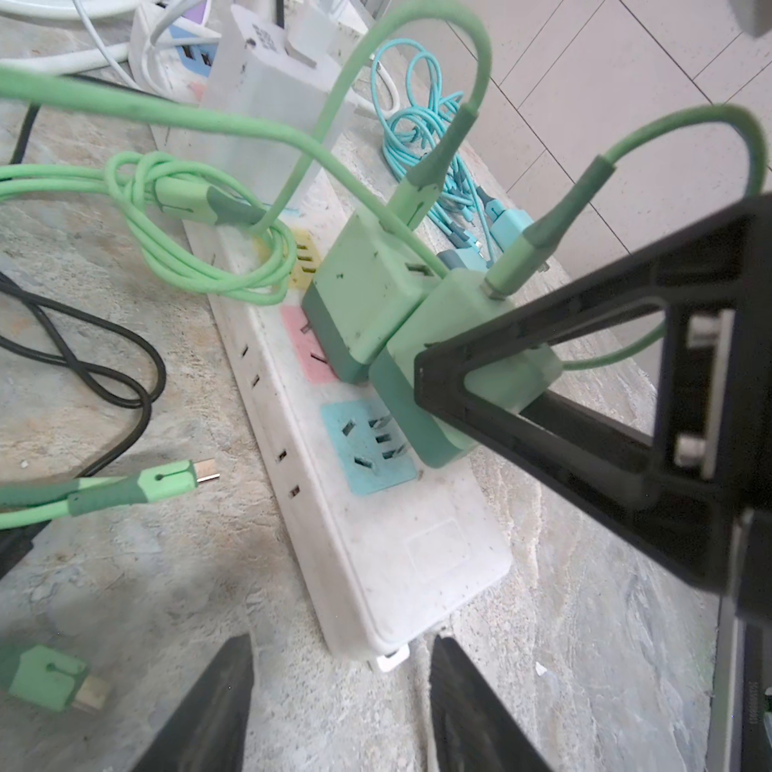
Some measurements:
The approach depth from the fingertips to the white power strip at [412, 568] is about 4 centimeters.
